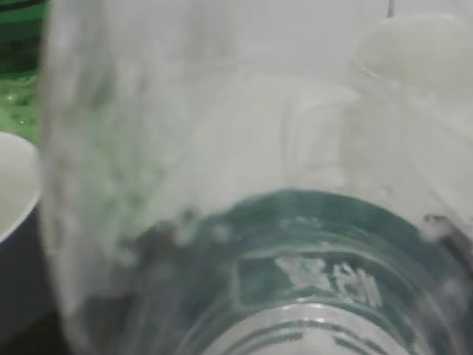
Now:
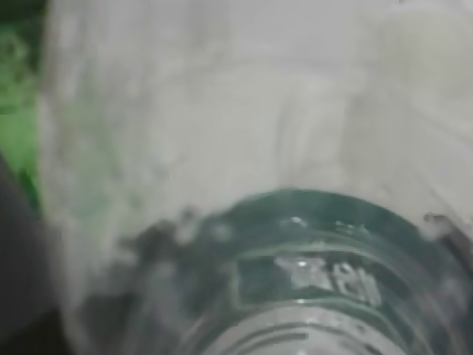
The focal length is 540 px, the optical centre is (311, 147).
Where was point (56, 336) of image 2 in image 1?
on the gripper
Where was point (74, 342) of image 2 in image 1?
on the gripper
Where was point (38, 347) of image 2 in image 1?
on the gripper
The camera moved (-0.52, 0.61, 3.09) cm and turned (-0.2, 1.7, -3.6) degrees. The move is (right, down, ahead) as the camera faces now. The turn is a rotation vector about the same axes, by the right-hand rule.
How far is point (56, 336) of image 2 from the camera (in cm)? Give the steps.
Same point in image 1: it moves with the camera, so can't triangulate
Estimated depth ≈ 7.5 cm
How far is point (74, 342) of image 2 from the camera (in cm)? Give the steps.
Same point in image 1: it moves with the camera, so can't triangulate
Estimated depth ≈ 7.5 cm
